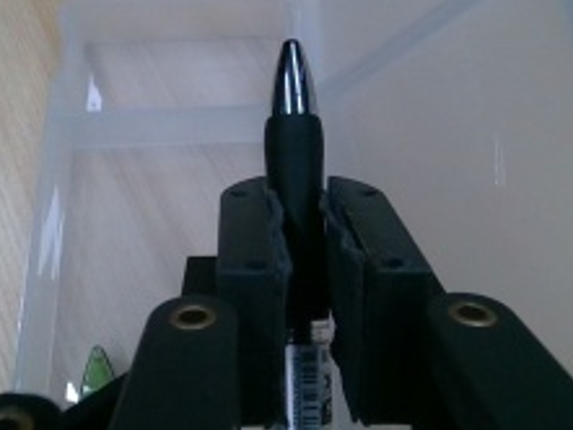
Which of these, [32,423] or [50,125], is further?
[50,125]

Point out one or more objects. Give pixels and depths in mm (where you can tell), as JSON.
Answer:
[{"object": "open clear case", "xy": [79, 195]}, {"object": "pen", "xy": [296, 151], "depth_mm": 99}]

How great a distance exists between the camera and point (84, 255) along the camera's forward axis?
157 millimetres

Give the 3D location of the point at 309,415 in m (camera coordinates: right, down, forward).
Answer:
(0.004, 0.032, 0.092)

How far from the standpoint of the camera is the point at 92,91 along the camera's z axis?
0.578 feet

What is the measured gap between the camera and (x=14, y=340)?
0.148m

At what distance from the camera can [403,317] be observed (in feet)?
0.256

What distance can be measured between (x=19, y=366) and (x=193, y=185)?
68 mm

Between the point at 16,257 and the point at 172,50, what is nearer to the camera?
the point at 16,257

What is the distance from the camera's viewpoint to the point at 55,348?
0.148 meters

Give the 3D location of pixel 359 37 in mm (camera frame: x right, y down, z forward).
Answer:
(20, -49, 156)

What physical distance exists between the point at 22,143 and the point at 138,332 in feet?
0.232

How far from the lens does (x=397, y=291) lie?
0.077m

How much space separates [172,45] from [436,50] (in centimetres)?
9.2

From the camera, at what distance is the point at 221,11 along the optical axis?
0.189m

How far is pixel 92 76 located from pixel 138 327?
0.084m

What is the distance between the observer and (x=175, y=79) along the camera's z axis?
18.0 cm
